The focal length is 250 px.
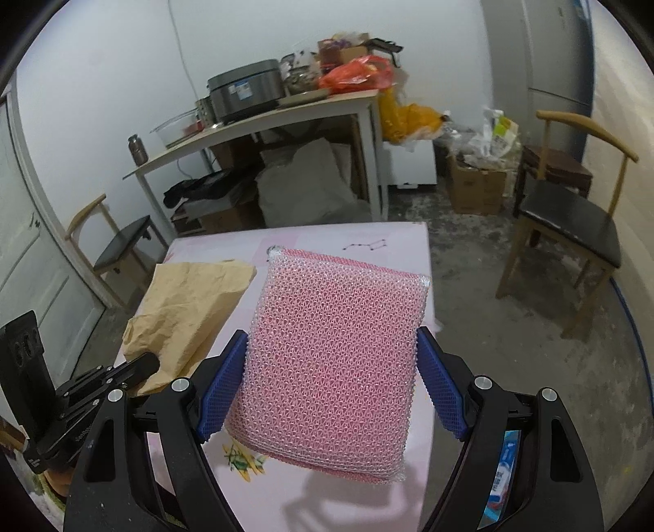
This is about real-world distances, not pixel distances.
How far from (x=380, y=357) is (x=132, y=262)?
5.669ft

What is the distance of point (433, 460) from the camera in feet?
1.60

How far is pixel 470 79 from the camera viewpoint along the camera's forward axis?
50.47 inches

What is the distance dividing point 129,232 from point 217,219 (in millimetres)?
633

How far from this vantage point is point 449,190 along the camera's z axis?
1.36 m

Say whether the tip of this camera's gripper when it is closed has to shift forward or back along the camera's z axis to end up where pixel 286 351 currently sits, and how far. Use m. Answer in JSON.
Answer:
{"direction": "back", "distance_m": 0.032}

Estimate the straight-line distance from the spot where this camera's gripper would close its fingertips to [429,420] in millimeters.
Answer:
170

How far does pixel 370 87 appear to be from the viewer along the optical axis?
2.266 ft

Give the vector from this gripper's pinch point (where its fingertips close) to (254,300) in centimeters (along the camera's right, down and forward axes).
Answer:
(-12.5, 1.2, 25.8)

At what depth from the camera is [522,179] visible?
100.9cm

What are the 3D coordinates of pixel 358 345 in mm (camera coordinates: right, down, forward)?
(11, 31, 100)

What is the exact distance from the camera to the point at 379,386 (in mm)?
93

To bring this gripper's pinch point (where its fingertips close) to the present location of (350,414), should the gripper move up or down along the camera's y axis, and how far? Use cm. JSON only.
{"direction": "down", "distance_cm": 2.0}

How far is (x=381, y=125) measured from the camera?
4.571 feet

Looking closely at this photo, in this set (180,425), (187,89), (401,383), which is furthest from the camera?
(187,89)

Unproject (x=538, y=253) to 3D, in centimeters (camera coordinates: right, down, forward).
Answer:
(98.7, -7.9, 91.0)

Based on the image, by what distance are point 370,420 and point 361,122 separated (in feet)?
2.48

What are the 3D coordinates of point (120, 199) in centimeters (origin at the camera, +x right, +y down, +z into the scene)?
(-148.6, -49.2, 126.1)

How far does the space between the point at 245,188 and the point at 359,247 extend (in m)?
1.05

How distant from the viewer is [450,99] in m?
1.45

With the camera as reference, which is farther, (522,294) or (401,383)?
(522,294)

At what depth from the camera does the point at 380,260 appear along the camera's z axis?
15.36 inches

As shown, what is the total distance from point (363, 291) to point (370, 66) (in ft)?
2.99

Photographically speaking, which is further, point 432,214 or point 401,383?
point 432,214

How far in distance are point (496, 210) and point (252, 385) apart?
1479 millimetres

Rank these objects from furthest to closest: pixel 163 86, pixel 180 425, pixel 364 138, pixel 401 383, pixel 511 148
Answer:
1. pixel 163 86
2. pixel 511 148
3. pixel 364 138
4. pixel 401 383
5. pixel 180 425

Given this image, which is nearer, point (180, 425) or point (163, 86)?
point (180, 425)
